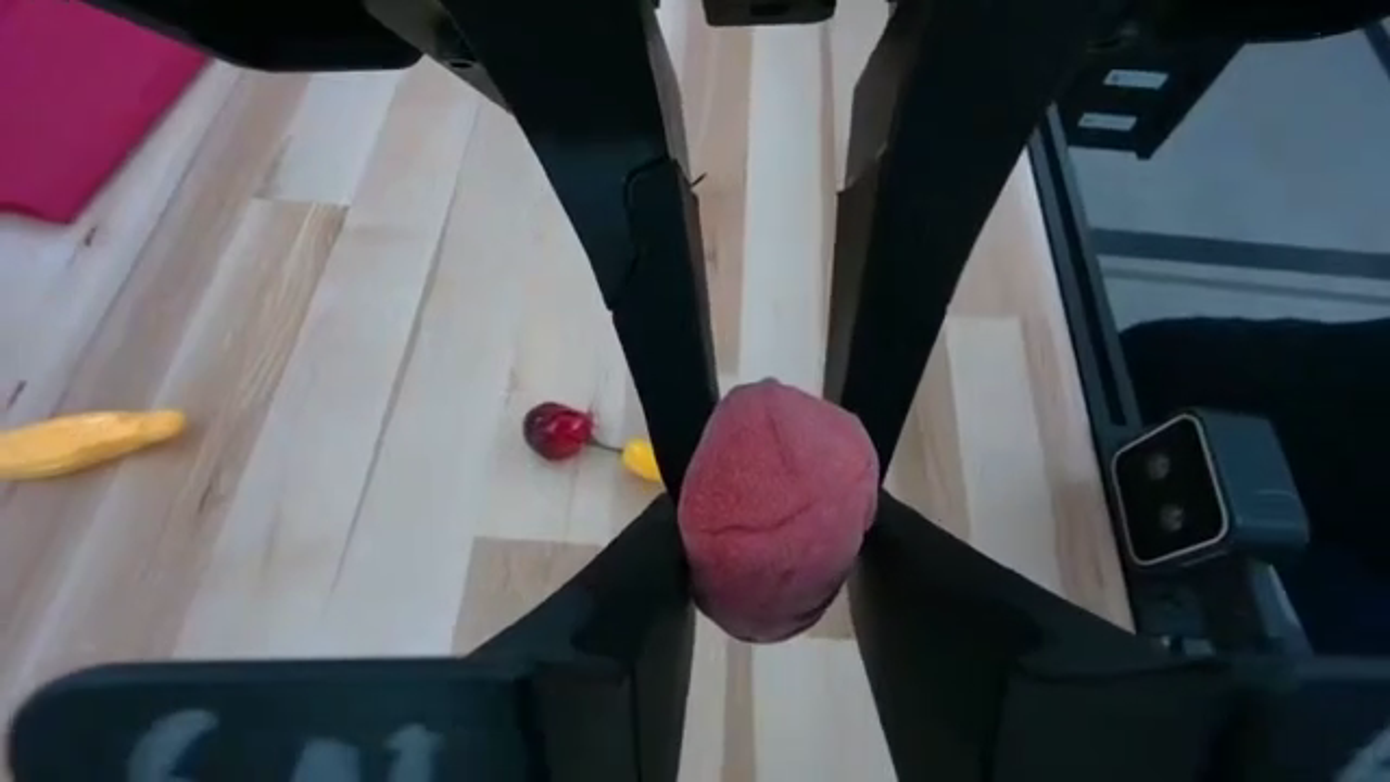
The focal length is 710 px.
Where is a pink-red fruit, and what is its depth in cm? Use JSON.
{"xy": [780, 546], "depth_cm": 8.6}
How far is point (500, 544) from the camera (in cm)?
24.7
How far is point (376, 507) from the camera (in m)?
0.251
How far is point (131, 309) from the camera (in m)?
0.284
